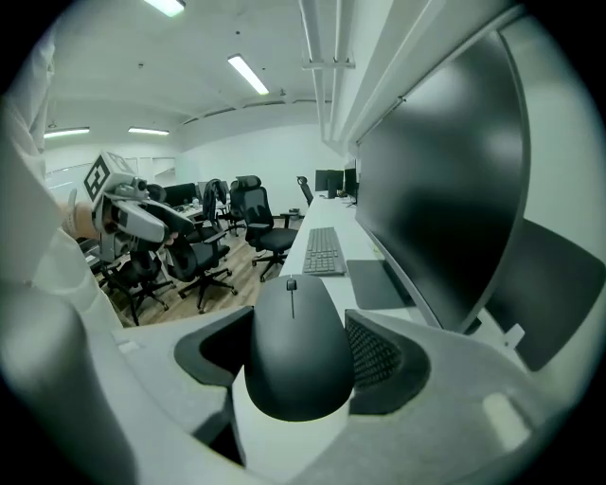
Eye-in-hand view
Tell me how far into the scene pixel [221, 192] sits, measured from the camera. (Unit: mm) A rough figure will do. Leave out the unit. 1946
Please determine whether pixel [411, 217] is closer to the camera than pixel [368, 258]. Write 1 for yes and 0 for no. 1
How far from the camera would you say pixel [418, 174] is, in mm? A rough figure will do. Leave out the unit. 174
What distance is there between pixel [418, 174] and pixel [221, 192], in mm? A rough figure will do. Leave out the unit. 2314
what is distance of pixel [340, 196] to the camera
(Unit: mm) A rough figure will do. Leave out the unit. 2160
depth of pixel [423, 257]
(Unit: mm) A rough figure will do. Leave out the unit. 167
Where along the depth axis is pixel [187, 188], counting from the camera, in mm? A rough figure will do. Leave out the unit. 2136
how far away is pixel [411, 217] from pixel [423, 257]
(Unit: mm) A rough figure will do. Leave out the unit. 72
